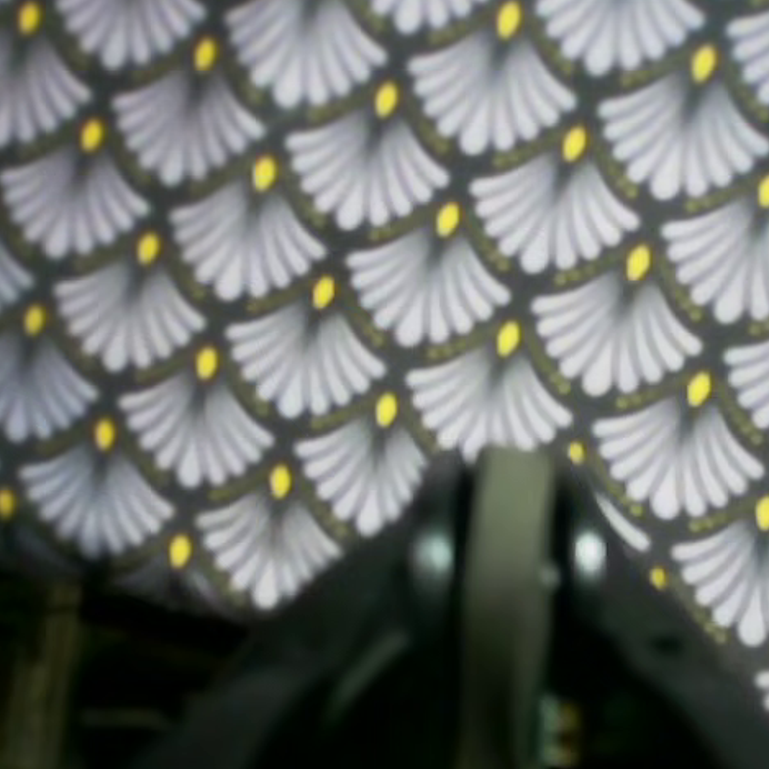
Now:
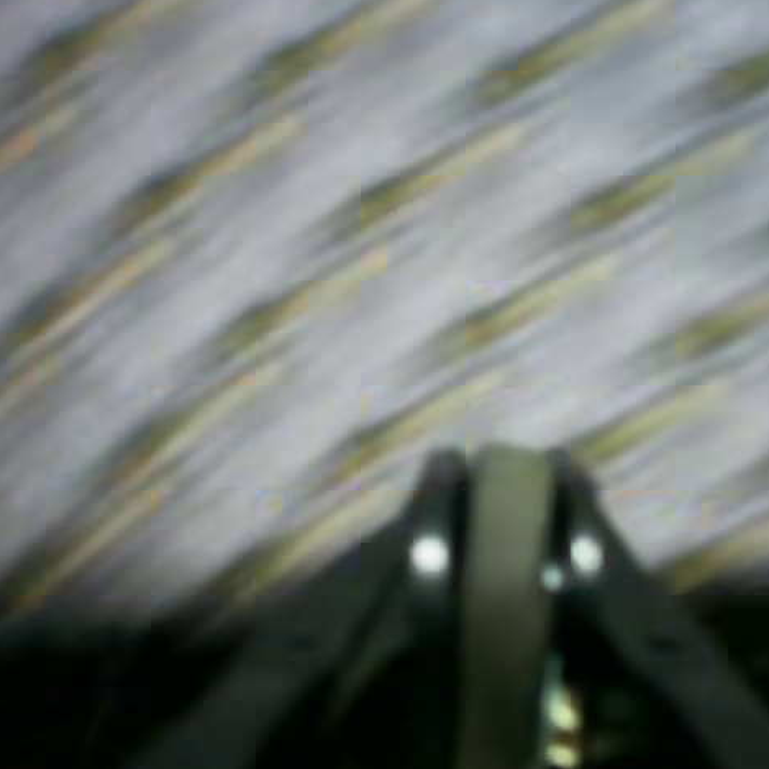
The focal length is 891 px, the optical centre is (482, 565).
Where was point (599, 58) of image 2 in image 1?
out of view
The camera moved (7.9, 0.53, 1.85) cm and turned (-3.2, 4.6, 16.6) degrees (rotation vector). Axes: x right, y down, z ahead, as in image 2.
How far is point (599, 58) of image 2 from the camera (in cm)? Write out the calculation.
Match in image 1: out of view, so can't triangulate
Depth ≈ 15.0 cm
